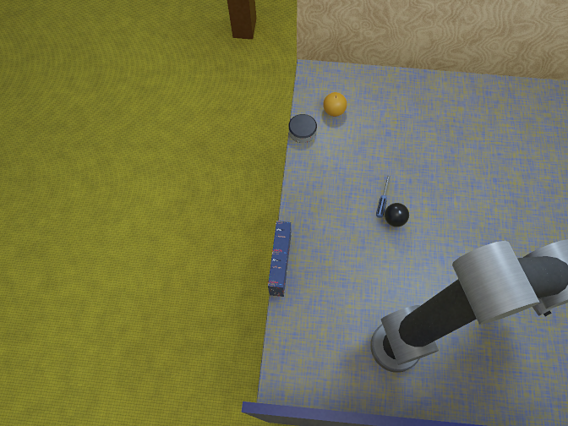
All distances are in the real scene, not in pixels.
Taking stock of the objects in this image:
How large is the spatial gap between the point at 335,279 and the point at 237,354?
1006 mm

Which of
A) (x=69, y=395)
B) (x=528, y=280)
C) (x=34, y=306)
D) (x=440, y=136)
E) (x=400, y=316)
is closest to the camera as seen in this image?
(x=528, y=280)

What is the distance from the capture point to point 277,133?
102.80 inches

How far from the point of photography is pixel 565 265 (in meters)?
0.886

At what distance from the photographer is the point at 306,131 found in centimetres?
146.7

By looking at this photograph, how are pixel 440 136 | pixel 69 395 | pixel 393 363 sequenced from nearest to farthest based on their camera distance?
pixel 393 363 → pixel 440 136 → pixel 69 395

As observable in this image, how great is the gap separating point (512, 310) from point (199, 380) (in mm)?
1657

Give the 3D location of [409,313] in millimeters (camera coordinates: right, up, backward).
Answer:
(271, -216, -1064)

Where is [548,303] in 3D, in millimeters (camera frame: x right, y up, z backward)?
(490, -168, -909)

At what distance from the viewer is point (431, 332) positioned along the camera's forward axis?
0.943 metres

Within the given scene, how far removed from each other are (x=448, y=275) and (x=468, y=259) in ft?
1.912

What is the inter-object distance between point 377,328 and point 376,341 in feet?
0.105

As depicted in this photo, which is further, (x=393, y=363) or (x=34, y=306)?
(x=34, y=306)

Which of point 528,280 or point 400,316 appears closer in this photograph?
point 528,280

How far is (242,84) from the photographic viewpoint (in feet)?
9.006

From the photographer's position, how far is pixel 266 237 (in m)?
2.379

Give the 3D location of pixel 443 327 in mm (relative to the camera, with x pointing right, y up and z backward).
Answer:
(292, -210, -903)

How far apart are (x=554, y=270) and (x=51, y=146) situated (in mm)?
2458

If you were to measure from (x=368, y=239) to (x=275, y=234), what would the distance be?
269 millimetres

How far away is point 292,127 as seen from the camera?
1473mm

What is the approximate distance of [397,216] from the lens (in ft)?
4.339

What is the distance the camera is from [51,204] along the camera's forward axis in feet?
8.096
